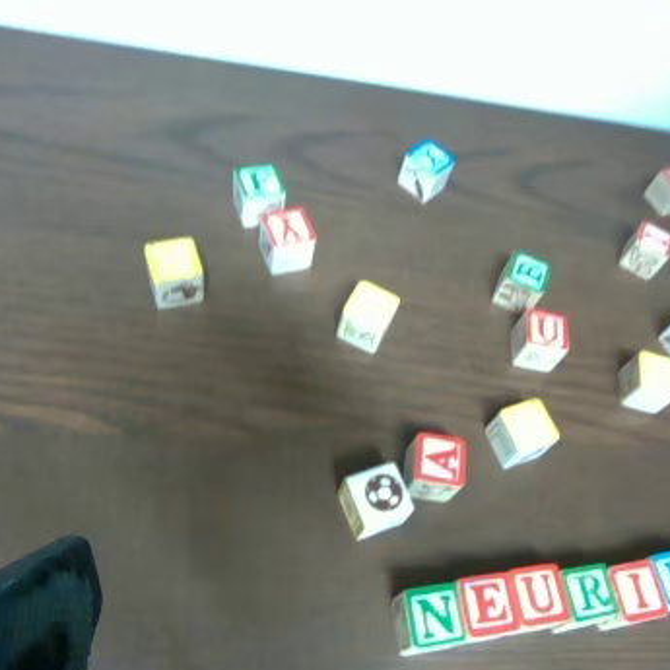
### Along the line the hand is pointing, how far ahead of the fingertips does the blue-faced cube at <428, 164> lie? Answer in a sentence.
Counting only the direction the gripper points, the blue-faced cube at <428, 164> is ahead of the jaw tips by 0.434m.

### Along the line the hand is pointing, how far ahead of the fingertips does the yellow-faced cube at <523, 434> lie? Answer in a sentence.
Counting only the direction the gripper points, the yellow-faced cube at <523, 434> is ahead of the jaw tips by 0.254m.

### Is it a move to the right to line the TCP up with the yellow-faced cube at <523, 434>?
Yep

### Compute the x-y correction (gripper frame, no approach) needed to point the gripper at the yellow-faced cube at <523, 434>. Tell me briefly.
You'd move 0.075m right and 0.144m down.

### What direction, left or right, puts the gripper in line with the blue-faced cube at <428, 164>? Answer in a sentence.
For alignment with the blue-faced cube at <428, 164>, the direction of travel is right.

